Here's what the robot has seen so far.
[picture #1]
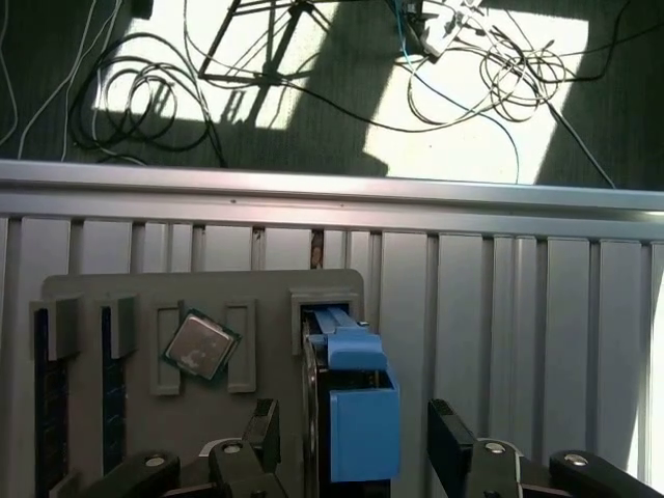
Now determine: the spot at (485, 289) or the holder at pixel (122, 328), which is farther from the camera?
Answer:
the spot at (485, 289)
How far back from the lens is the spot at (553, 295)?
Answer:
291 millimetres
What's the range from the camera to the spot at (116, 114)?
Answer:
1103 millimetres
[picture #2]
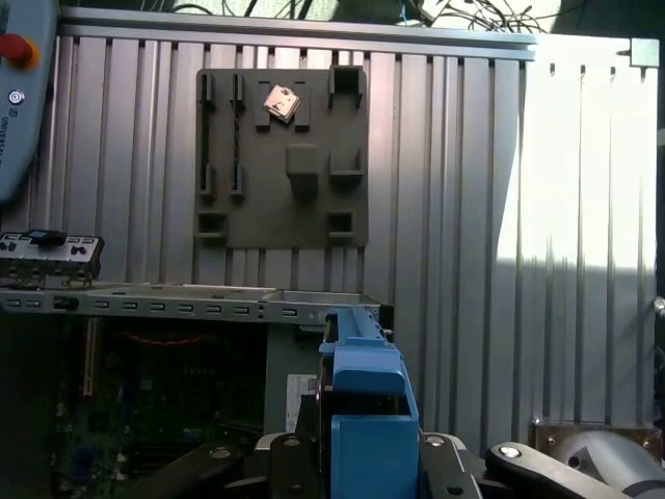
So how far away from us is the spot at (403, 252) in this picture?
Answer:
509 millimetres
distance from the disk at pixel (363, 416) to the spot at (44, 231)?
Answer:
373 millimetres
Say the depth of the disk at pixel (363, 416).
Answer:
107 millimetres
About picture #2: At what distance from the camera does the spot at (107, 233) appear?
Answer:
494 millimetres
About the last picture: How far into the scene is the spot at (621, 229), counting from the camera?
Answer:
525 millimetres
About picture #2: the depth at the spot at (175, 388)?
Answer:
471 millimetres
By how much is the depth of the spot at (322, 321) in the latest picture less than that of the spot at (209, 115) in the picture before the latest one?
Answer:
790 millimetres
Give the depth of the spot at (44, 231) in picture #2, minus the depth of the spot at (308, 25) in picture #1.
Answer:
-776 millimetres
